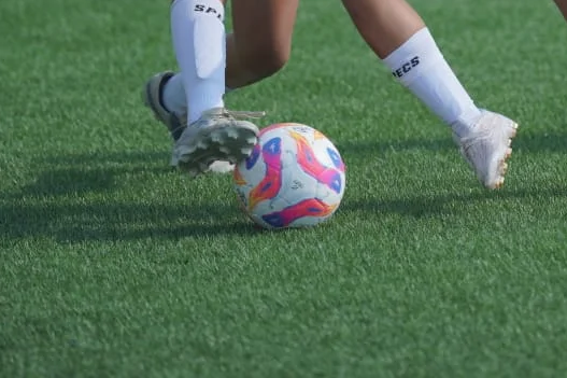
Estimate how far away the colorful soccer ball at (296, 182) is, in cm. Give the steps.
Endpoints: (233, 177), (345, 177)
True span ≈ 27.3 cm
Span in pixels = 345 - 233 = 112 px
Focal length ≈ 3650 px
Distance = focal length · true span / span in pixels = 3650 · 27.3 / 112 = 889.7 cm
